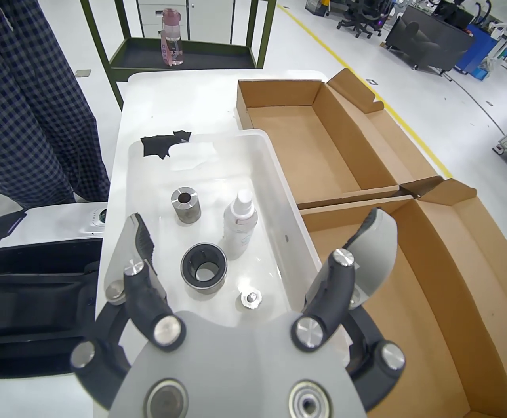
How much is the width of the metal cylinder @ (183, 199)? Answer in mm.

It's about 34 millimeters across.

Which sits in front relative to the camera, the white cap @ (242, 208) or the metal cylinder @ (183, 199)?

The nearer one is the white cap.

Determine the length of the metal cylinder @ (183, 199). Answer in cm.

Estimated 5.8 centimeters.

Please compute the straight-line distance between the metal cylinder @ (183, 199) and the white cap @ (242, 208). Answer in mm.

My estimate is 132 millimeters.

